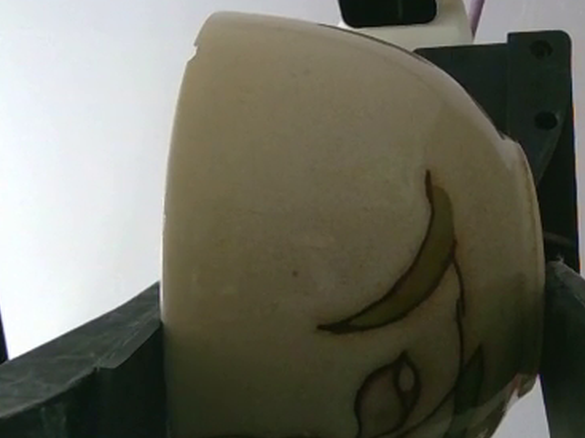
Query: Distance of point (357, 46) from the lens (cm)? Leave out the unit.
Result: 11.5
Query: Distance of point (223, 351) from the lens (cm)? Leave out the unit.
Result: 10.9
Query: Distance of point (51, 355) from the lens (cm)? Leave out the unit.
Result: 9.7
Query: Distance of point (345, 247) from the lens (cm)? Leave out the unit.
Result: 10.8
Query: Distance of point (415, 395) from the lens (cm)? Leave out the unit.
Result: 11.3
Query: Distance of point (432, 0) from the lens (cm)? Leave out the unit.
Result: 26.3
